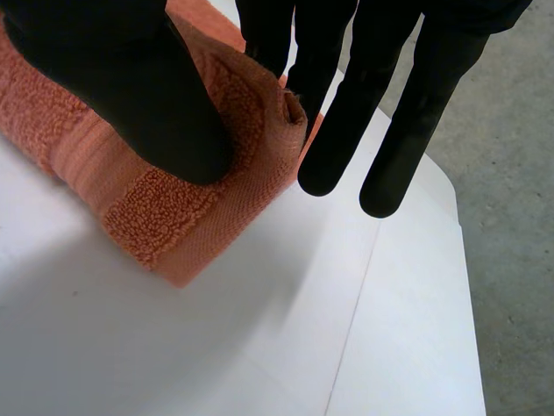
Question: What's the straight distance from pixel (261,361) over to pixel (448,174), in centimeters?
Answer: Looks like 57.3 cm.

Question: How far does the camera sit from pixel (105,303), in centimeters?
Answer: It's 14.1 cm away.

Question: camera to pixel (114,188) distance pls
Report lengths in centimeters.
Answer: About 13.5 cm.

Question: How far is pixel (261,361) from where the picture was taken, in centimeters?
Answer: 16.9 cm.

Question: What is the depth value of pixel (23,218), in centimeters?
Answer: Estimated at 13.8 cm.

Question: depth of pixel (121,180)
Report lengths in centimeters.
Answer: 13.4 cm, roughly.

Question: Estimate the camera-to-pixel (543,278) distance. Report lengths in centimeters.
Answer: It's 65.6 cm away.

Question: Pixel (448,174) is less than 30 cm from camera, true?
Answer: No

